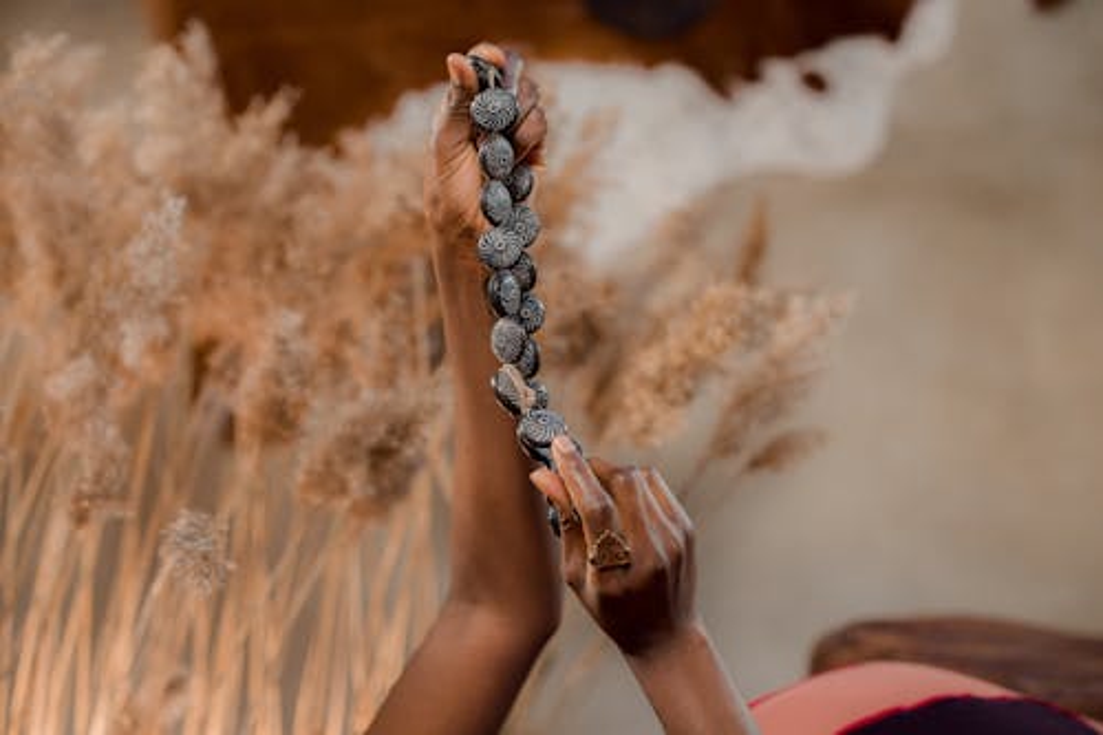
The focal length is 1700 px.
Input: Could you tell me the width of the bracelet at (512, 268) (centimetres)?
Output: Around 2.4 cm, I'd say.
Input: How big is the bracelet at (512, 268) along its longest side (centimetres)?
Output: I'd guess 24.0 cm.
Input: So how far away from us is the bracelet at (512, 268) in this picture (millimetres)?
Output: 857 mm from the camera.
